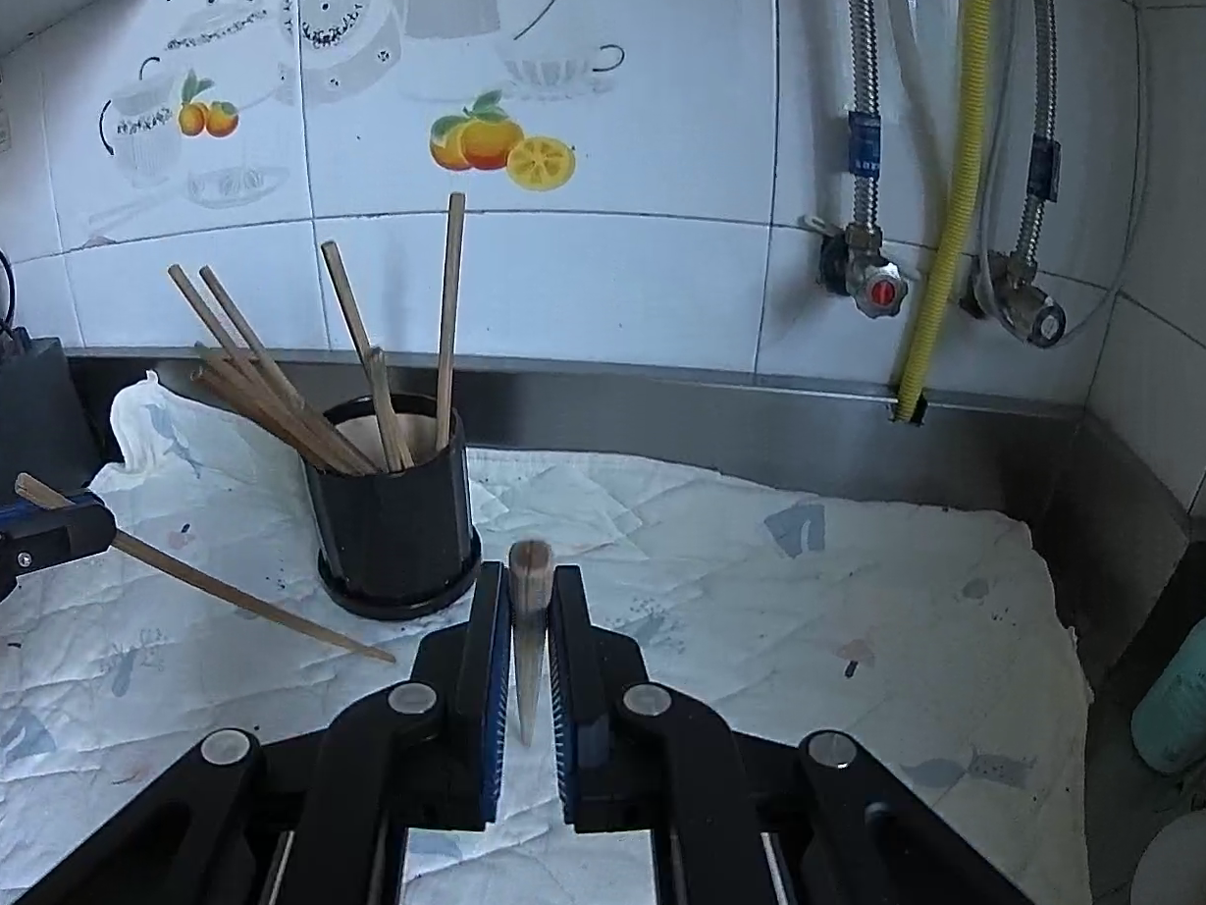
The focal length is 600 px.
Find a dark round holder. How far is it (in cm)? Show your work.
Location: (397, 541)
Opposite edges: (315, 519), (468, 496)
Apparent size = √((468 − 315)² + (519 − 496)²) = 155 px
Physical size ≈ 9.7 cm
Depth = focal length × physical size / apparent size = 600 × 9.7 / 155 = 37.5 cm
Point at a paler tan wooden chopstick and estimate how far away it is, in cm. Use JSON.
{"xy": [26, 488], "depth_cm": 16.4}
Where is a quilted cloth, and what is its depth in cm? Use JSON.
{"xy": [904, 625], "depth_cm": 32.1}
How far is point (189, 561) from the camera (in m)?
0.405
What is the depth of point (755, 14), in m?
0.301
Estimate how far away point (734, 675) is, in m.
0.316
